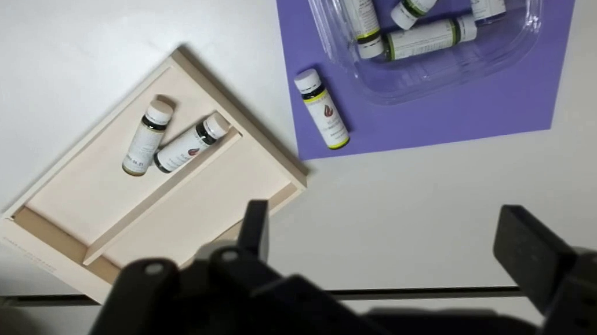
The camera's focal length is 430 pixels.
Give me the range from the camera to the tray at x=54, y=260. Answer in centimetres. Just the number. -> 47.3
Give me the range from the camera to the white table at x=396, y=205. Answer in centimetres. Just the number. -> 47.6
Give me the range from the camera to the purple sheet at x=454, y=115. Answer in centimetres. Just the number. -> 42.3
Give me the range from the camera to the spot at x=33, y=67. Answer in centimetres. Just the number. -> 38.8
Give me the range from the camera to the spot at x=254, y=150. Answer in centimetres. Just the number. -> 43.2
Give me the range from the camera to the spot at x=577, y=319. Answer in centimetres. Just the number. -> 8.5
